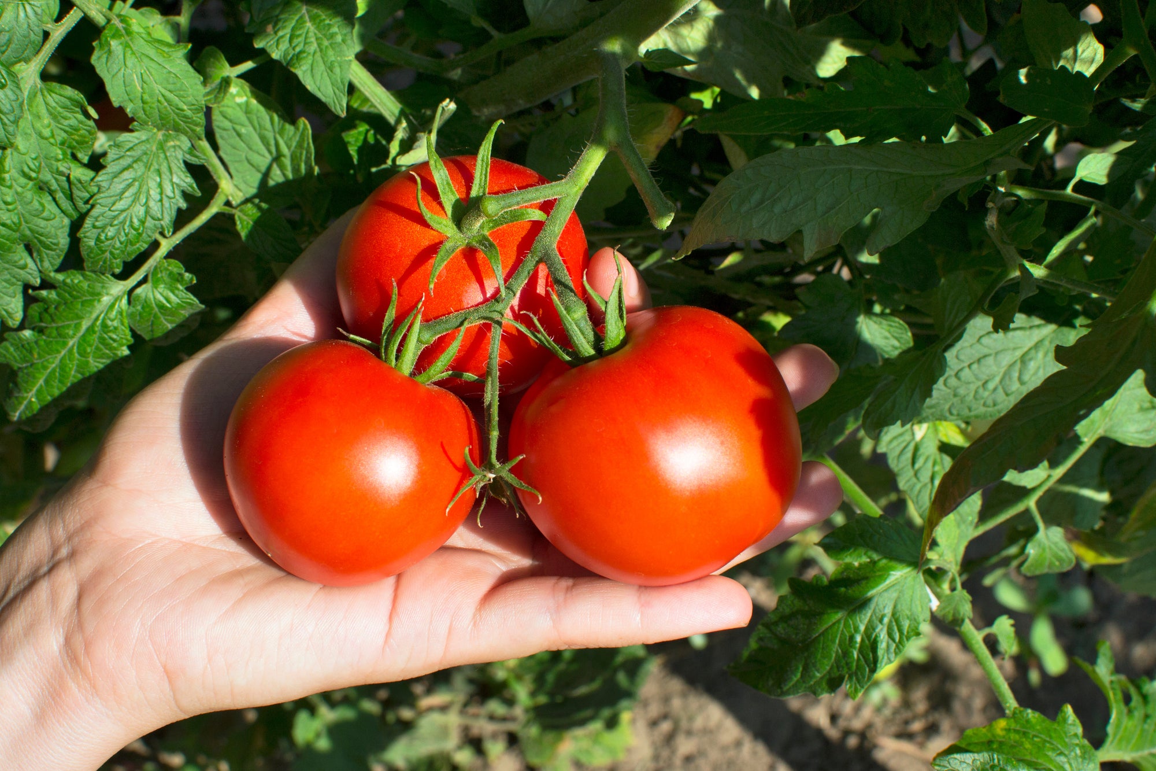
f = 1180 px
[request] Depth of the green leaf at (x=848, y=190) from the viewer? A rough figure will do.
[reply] 0.27 metres
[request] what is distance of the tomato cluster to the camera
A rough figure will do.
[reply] 0.28 metres
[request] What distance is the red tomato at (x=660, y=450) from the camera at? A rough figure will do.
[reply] 0.28 metres
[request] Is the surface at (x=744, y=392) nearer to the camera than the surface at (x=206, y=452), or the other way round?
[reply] The surface at (x=744, y=392)
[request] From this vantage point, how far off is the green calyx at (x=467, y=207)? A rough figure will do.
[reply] 0.29 metres
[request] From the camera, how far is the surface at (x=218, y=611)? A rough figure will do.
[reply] 0.32 metres
